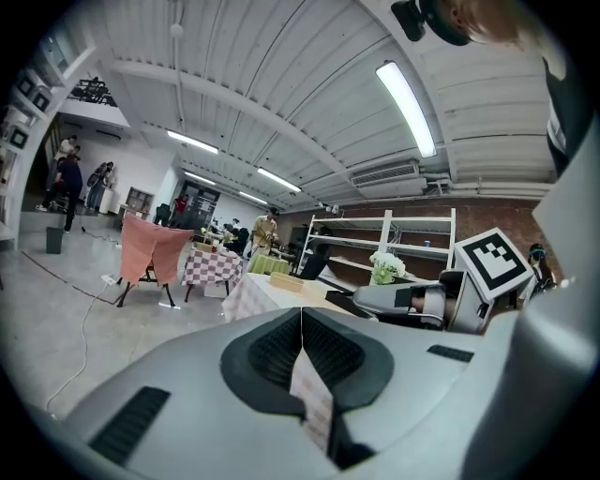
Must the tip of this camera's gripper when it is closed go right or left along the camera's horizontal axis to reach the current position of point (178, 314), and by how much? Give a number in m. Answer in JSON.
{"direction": "left", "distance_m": 1.223}

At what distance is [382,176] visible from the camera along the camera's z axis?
2191 millimetres

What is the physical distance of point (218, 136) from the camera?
251.3cm

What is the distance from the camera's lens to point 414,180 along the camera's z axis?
1.844m

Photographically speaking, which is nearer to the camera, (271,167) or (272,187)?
(271,167)

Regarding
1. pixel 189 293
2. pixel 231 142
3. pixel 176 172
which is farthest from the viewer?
pixel 176 172

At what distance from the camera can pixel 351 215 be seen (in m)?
3.523

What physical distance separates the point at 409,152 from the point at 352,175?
1.297 m

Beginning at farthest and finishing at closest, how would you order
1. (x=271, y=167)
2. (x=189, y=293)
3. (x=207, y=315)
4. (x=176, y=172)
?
1. (x=176, y=172)
2. (x=271, y=167)
3. (x=189, y=293)
4. (x=207, y=315)

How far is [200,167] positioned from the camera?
413.2 centimetres

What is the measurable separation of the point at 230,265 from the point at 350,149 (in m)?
2.625

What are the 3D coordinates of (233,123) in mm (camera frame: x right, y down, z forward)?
(-1230, -2221, 2087)

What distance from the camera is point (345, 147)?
216.2 cm

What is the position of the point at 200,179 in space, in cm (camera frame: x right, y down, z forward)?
(-362.0, -224.5, 435.1)

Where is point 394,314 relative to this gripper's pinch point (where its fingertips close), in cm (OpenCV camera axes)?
(9.0, 2.3, 1.1)

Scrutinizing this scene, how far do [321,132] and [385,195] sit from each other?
70.36 inches

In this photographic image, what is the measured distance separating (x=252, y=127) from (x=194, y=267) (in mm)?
2561

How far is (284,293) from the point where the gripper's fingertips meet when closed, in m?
0.491

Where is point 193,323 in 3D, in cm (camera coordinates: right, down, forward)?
(-102.1, 80.7, 107.1)

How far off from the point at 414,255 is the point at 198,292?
11.292 feet

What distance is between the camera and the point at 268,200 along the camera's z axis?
17.213ft

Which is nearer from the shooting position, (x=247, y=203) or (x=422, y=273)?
(x=422, y=273)

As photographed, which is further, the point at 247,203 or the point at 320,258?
the point at 247,203

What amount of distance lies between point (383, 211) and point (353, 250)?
1102mm

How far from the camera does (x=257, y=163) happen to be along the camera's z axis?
346.7 centimetres

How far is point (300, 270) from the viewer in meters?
3.668

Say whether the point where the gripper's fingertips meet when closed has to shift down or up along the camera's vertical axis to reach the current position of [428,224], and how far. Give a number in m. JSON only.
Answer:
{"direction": "up", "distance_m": 0.294}
